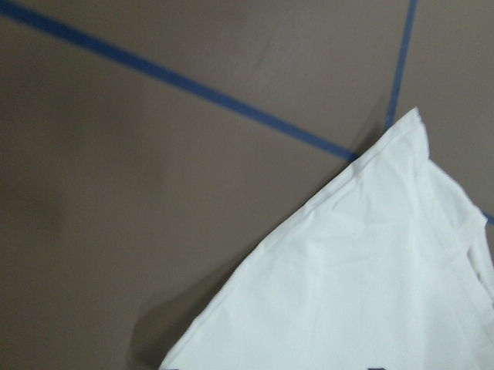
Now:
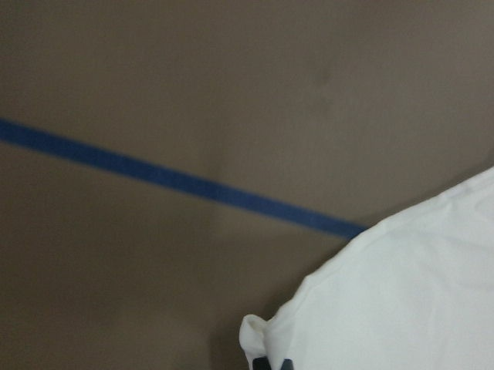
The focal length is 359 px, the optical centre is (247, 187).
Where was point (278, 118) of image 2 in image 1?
out of view
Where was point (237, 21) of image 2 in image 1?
out of view
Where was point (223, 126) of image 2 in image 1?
out of view
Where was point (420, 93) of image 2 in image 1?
out of view
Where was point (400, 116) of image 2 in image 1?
out of view
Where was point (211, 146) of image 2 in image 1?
out of view
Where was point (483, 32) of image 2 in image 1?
out of view
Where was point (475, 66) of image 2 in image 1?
out of view
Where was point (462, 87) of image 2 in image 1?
out of view
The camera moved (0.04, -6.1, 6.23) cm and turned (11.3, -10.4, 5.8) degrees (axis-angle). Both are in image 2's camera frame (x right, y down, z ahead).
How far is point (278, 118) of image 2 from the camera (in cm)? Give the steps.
Same point in image 1: out of view, so can't triangulate
Depth ≈ 22.2 cm
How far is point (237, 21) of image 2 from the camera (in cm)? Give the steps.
Same point in image 1: out of view, so can't triangulate
Depth ≈ 22.6 cm
